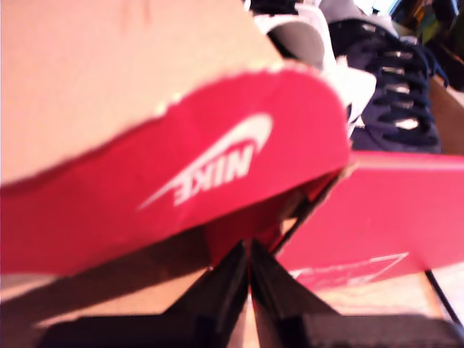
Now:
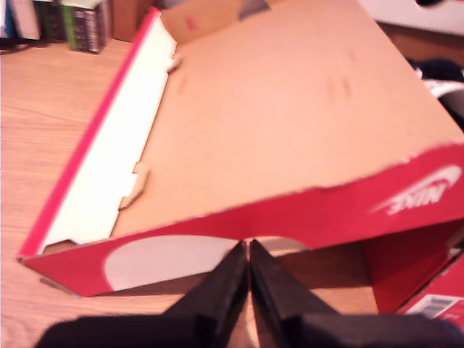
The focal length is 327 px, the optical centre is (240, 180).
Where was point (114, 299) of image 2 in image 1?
out of view
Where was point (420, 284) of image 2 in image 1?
hidden
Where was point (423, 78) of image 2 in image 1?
[252, 10]
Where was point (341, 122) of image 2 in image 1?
[134, 59]
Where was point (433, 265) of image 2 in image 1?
[268, 243]
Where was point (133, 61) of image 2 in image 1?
out of view
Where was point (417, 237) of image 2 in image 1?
[250, 208]
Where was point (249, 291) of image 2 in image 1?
on the gripper
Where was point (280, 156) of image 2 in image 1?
[40, 117]
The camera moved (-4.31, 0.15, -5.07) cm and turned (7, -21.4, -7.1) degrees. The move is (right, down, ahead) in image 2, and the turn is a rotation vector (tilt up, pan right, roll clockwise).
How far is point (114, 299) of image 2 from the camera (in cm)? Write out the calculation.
Match in image 1: out of view, so can't triangulate
Depth by eye ≈ 18.7 cm
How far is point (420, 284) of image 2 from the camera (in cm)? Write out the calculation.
Match in image 1: hidden, so can't triangulate
Depth by eye ≈ 17.0 cm
